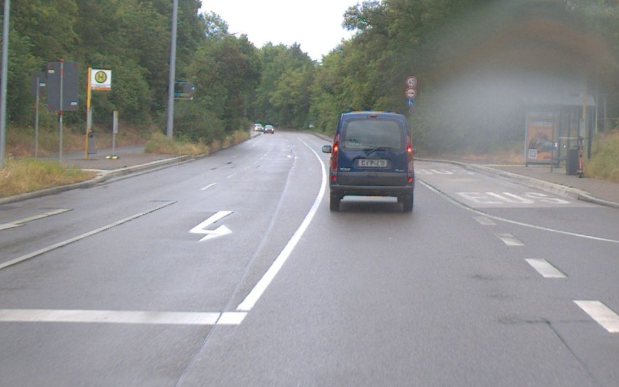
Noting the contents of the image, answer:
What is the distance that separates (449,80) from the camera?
5483 centimetres

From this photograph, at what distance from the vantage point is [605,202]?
20902 millimetres

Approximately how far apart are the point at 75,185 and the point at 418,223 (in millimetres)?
11281

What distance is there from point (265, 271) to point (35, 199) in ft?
38.2

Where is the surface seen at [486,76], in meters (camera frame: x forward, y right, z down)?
(58.47, 10.48, -6.61)

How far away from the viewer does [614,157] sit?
1218 inches

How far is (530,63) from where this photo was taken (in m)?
51.5

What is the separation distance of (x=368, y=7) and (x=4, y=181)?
4427 centimetres

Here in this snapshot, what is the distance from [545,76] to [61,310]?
43724 mm

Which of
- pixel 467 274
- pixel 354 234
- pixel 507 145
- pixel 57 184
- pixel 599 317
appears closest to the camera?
pixel 599 317

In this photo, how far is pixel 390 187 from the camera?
59.0 ft

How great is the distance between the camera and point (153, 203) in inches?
797

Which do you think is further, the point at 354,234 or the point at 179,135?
the point at 179,135

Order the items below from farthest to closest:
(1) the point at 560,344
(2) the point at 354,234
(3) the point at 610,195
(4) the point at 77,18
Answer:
(4) the point at 77,18 → (3) the point at 610,195 → (2) the point at 354,234 → (1) the point at 560,344

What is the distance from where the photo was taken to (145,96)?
77.9 m

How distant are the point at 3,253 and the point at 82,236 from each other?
5.98ft

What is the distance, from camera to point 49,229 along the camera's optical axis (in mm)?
15233

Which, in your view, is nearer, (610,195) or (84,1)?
(610,195)

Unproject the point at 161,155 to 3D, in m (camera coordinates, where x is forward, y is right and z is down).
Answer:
(44.16, -6.36, -1.60)

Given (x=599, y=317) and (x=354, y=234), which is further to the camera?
(x=354, y=234)

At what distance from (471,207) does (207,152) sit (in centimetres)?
3451

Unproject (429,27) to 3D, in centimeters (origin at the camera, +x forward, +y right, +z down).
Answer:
(5888, 718, -947)

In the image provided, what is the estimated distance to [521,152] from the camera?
1765 inches
